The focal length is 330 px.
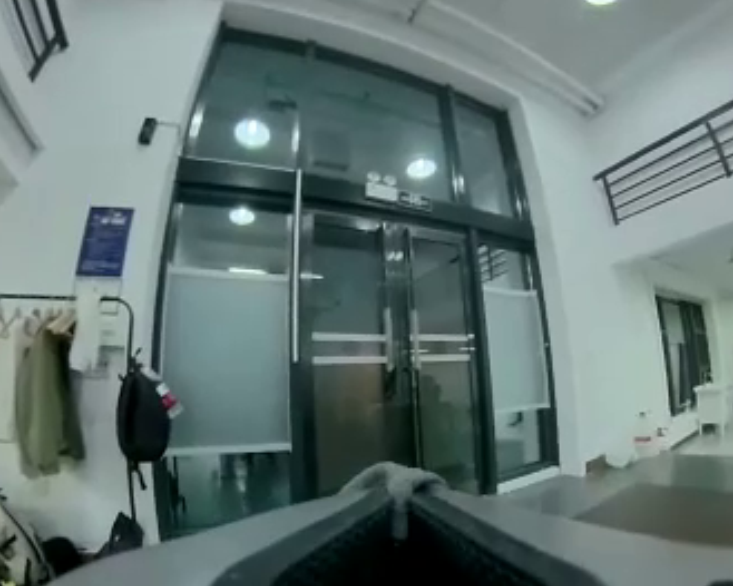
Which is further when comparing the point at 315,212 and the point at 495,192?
the point at 495,192

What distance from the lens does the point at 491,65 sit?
3585 mm

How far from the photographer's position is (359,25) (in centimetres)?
304.1

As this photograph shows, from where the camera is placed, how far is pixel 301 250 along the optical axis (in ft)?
8.27

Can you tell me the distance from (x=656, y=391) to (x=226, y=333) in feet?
16.21

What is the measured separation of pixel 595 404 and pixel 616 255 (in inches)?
74.33

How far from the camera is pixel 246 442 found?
82.06 inches

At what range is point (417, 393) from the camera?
2.56 metres

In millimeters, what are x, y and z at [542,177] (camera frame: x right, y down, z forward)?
(1950, -1338, 3434)

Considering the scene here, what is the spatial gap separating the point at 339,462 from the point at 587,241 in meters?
3.53

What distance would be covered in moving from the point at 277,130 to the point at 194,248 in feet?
4.17

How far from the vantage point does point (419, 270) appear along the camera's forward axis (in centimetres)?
287.2

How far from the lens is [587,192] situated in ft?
12.24

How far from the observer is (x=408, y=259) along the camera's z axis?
2.84 m

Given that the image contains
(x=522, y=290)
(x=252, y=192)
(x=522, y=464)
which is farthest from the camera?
(x=522, y=290)

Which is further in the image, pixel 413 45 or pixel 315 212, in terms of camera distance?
pixel 413 45

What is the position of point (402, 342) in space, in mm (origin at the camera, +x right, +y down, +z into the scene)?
(282, 389, 2637)

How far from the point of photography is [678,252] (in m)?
3.29

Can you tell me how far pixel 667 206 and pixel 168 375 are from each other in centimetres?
501.3

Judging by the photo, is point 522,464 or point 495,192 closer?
point 522,464

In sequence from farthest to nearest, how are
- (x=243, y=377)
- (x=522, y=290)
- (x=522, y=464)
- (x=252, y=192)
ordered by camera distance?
(x=522, y=290)
(x=522, y=464)
(x=252, y=192)
(x=243, y=377)

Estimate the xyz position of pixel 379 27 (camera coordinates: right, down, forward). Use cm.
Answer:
(9.8, -282.3, 312.6)

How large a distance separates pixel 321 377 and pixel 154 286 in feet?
4.20
